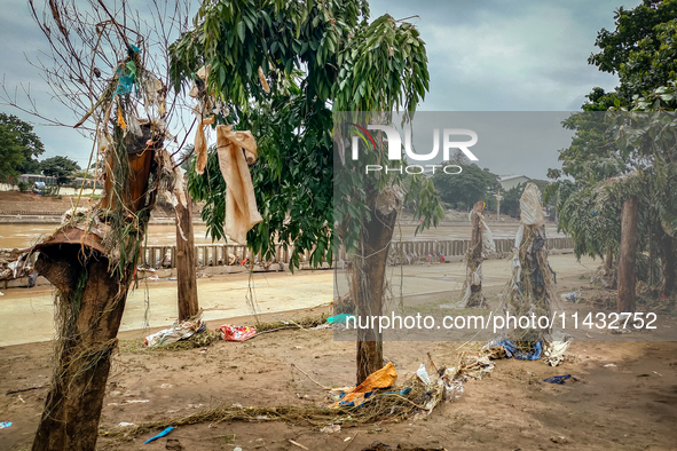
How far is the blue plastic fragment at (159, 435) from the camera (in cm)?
347.2
